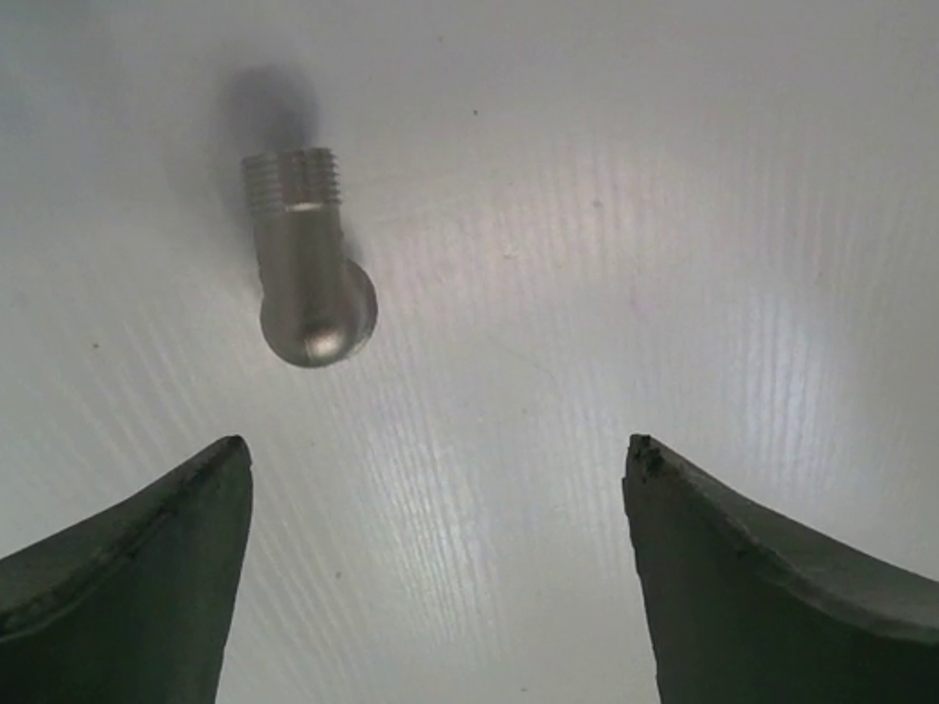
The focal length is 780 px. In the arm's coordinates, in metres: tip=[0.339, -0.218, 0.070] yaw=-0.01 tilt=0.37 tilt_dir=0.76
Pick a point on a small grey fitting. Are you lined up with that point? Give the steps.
Small grey fitting: pixel (321, 297)
Going straight down, the gripper lands at: (378, 307)
Offset right in the picture ≈ -0.015 m
Offset up in the picture ≈ 0.016 m
Picture right, in the arm's axes = (cos(yaw), sin(yaw)) = (cos(-0.01), sin(-0.01)) = (1.000, -0.010)
Picture up, in the arm's axes = (-sin(yaw), cos(yaw)) = (0.010, 1.000)
Move = offset right × picture right + offset up × picture up = -0.015 × (1.000, -0.010) + 0.016 × (0.010, 1.000) = (-0.015, 0.016) m
New position = tip + move = (0.339, -0.218) + (-0.015, 0.016) = (0.324, -0.202) m
Length of the move = √((-0.015)² + 0.016²) = 0.022 m
Lined up (within 0.02 m)? 0.022 ≥ 0.02, so no
